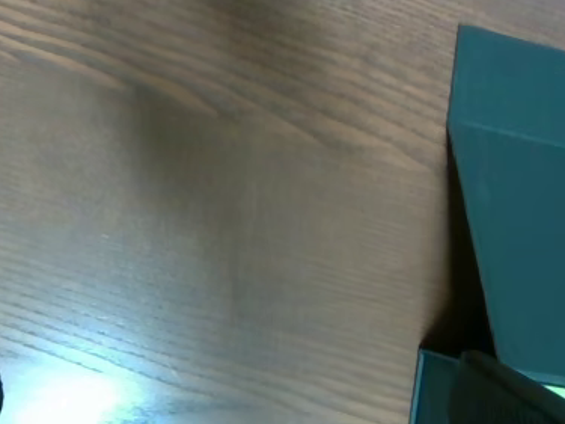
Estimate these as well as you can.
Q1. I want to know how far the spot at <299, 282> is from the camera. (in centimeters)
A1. 33.9

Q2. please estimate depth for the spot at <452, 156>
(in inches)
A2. 14.9

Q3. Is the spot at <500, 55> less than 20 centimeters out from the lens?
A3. No.

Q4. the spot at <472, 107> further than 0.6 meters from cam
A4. No.

